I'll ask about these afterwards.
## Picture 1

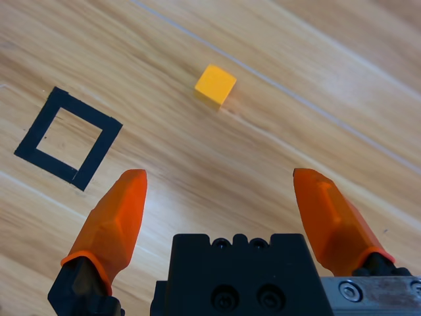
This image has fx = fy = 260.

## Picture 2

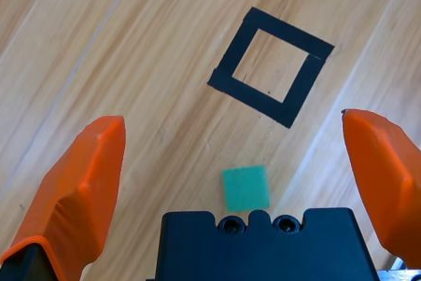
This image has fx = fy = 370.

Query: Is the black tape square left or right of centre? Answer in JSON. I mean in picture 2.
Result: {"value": "right"}
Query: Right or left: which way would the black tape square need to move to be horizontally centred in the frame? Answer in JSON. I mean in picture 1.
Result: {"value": "right"}
